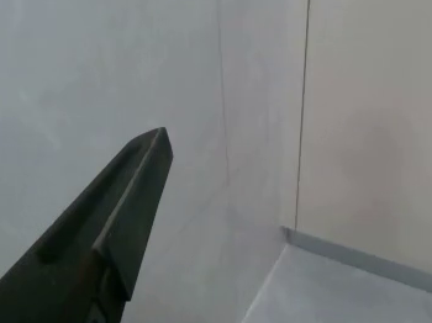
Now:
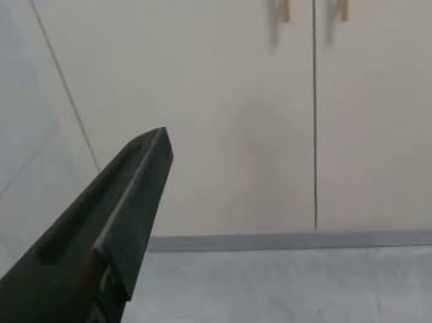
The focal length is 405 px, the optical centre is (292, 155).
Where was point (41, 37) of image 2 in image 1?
[305, 40]
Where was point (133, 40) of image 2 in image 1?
[387, 60]
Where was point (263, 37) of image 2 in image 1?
out of view
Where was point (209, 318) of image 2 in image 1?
out of view
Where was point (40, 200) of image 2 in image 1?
[257, 180]
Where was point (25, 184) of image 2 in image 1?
[254, 164]
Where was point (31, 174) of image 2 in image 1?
[259, 156]
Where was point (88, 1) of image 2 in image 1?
[361, 18]
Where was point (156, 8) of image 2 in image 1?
[422, 36]
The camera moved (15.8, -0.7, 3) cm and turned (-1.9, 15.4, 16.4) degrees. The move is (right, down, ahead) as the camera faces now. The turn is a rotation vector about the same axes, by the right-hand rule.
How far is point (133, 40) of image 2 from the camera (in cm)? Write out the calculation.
Same point in image 1: (387, 60)
Lens distortion: small
With the camera's turn undone = (387, 60) rotated by (1.9, -15.4, -16.4) degrees = (246, 40)
Disparity in x = 246 − 133 = 113 px
Pixels from centre = 246 − 292 = -46 px
Depth = (focal length × move right − pixels from centre × move ahead) / disparity = (405 × 15.8 − (-46) × 3) / 113 = (6399 − (-138)) / 113 = 6537 / 113 = 57.8 cm
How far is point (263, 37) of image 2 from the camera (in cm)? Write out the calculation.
Same point in image 1: out of view, so can't triangulate
Depth ≈ 58.3 cm
